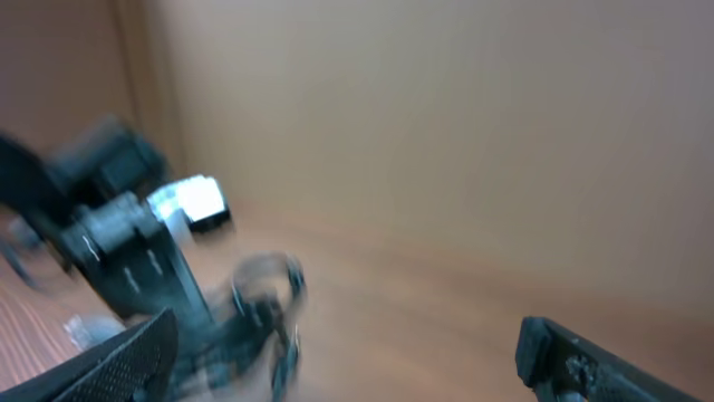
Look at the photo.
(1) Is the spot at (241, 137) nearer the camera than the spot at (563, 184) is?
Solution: no
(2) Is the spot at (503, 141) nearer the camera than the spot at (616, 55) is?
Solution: no
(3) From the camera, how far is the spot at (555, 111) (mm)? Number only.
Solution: 444
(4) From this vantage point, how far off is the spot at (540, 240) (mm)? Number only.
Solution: 507
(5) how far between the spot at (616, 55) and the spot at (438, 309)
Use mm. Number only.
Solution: 354
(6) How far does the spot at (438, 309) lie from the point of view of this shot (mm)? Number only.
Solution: 454
